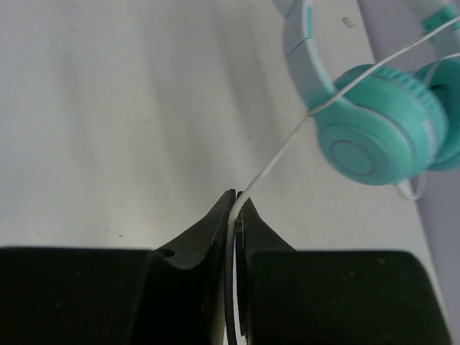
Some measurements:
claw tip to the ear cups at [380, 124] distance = 119 mm
